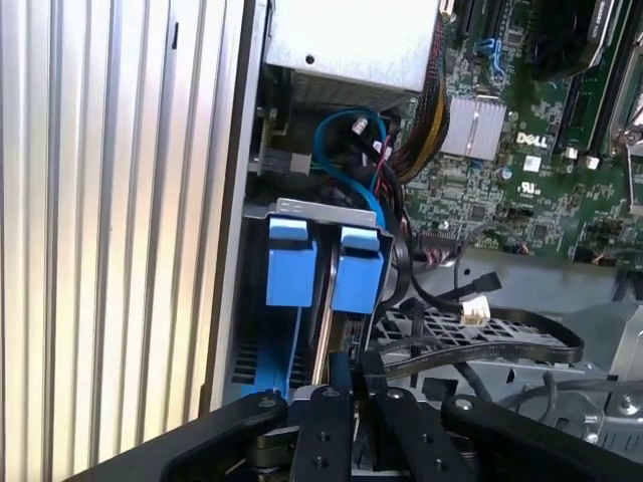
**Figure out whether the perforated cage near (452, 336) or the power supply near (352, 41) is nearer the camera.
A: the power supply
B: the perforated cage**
A

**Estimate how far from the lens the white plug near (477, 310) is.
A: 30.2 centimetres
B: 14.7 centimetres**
A

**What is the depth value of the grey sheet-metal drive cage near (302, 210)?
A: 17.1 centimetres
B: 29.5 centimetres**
A

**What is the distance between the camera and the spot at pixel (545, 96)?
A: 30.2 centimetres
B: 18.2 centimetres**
A

